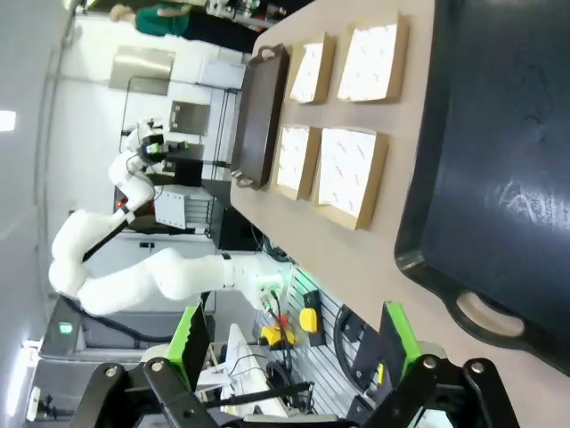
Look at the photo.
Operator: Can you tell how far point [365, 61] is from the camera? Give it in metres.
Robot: Around 0.477 m
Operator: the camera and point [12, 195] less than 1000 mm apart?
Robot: Nope
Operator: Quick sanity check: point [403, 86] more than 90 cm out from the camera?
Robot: Nope
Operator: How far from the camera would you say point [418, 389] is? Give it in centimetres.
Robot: Around 8.6 cm
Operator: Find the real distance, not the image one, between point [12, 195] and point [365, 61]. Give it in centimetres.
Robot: Around 333.6 cm
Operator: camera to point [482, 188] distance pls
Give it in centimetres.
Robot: Around 29.5 cm
